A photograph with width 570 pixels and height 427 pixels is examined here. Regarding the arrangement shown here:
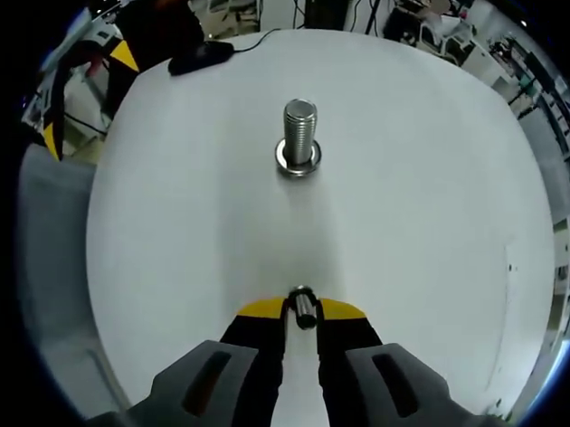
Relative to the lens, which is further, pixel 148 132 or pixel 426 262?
pixel 148 132

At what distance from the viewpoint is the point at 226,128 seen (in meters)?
0.172

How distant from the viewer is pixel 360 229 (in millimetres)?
143

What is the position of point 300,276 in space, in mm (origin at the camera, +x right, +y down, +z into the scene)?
(11, 46, 136)

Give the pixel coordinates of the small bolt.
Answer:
[303, 308]

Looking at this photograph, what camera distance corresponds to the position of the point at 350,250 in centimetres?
14.0

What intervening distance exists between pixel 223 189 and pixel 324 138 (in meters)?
0.100

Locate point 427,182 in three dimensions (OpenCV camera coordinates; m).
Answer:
(0.141, -0.032, 0.152)

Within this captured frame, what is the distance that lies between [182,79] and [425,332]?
1.410ft

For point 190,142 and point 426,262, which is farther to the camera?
point 190,142

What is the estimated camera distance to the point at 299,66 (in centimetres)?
19.6

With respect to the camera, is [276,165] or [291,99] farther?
[291,99]

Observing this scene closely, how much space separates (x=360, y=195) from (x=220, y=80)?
0.722ft

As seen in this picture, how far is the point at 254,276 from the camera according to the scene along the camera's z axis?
0.450 feet

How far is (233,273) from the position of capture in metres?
0.138

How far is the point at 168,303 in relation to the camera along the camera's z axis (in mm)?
132

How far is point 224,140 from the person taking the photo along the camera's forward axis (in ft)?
0.550

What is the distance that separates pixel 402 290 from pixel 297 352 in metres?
0.099
